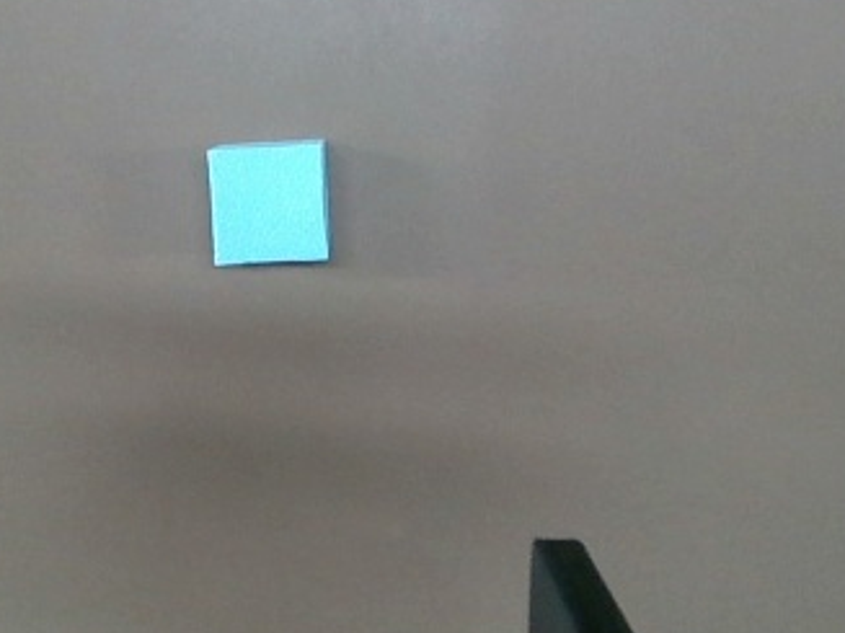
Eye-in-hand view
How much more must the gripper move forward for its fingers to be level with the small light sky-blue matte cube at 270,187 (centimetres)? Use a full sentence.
Moving straight along its axis, the tool tip reaches the level of the small light sky-blue matte cube at 270,187 after 35.7 centimeters.

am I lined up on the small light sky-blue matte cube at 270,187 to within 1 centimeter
no

